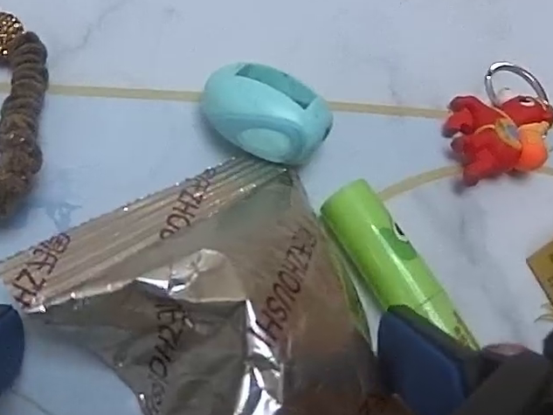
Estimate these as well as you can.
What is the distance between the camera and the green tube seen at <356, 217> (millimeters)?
Approximately 181 millimeters.
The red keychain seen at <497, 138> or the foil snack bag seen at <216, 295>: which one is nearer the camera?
The foil snack bag, I think.
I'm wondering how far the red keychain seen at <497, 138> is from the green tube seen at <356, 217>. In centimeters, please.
Straight line: 6.6 centimeters.
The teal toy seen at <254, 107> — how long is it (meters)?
It measures roughly 0.038 meters.
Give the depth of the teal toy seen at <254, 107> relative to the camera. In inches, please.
Maybe 7.2 inches.
